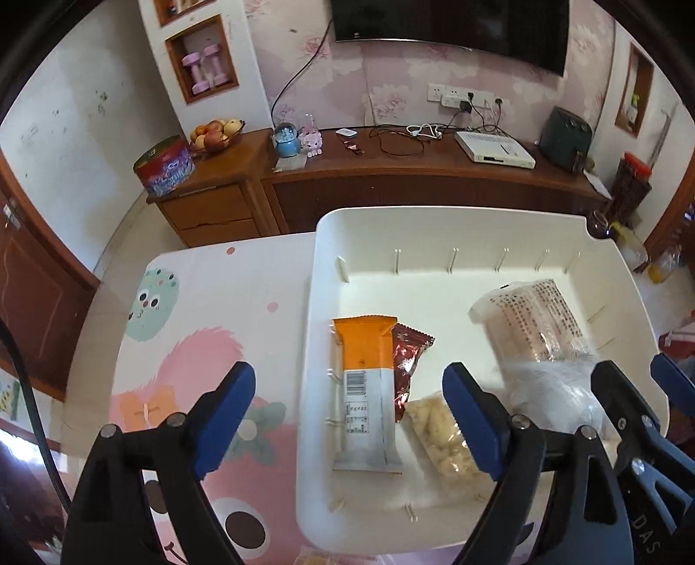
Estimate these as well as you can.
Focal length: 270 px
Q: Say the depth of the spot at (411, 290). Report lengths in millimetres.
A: It's roughly 269 mm from the lens.
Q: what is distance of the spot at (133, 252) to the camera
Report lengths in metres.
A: It's roughly 1.432 m from the lens.
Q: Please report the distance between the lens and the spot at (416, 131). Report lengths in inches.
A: Roughly 41.2 in from the viewpoint.
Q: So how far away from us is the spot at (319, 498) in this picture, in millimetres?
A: The depth is 130 mm.
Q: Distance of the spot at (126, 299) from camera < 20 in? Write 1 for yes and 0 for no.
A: 0
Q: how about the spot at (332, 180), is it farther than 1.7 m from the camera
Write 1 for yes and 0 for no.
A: 0
